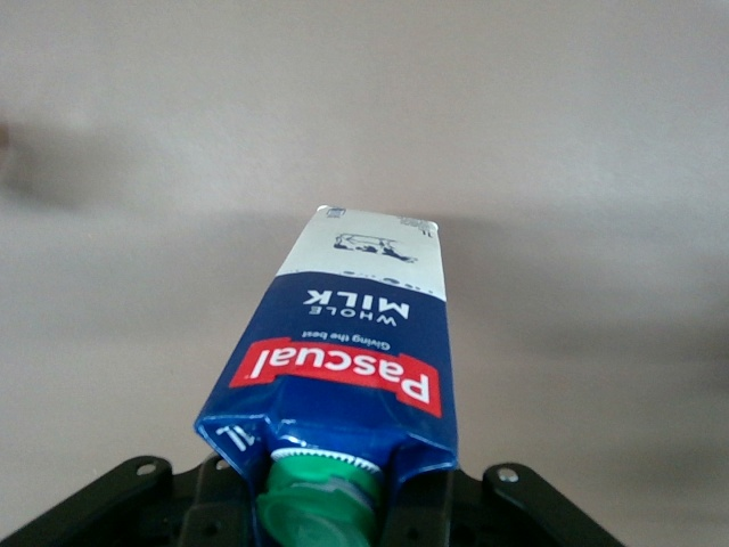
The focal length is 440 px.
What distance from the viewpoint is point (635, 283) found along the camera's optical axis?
17.28 inches

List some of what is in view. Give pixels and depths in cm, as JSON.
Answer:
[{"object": "milk", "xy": [352, 342], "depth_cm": 12.7}]

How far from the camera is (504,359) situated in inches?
17.93

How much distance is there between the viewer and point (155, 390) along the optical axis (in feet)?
1.529

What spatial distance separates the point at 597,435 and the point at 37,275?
0.608 metres

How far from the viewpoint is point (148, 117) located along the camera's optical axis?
41.2 centimetres

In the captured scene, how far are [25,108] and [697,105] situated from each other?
2.058 ft

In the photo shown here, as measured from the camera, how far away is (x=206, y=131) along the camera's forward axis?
41.4 cm

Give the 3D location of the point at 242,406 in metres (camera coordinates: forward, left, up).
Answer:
(0.105, 0.030, -0.030)

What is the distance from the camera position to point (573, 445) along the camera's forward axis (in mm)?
474

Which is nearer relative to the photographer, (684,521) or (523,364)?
(523,364)

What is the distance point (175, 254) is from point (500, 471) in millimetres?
409

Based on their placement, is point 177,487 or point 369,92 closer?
point 177,487

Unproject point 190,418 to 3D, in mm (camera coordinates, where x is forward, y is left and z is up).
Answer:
(472, 190, -151)

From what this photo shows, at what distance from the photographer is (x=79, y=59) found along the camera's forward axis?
0.402 meters

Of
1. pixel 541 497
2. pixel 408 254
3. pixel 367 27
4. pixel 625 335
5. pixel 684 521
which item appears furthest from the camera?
pixel 684 521

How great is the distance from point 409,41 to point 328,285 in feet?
1.076

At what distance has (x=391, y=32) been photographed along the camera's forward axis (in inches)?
15.60
